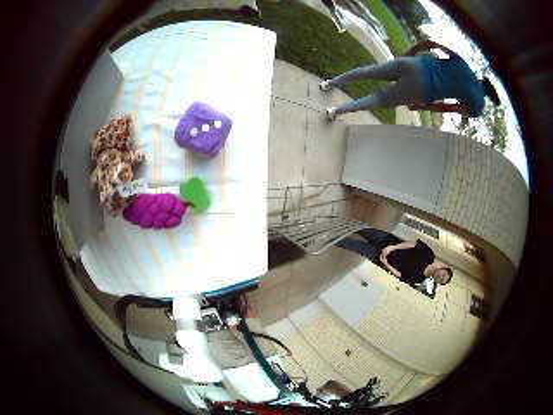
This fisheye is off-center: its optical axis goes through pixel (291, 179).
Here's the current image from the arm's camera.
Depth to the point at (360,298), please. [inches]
approximately 94.2 in

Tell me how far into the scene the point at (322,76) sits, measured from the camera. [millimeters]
approximately 1106 mm

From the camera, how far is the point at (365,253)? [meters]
approximately 1.349 m

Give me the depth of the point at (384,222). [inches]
approximately 132.8 in

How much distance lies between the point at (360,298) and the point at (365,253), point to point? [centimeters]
approximately 236.5 cm

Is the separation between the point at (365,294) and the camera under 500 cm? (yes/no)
yes

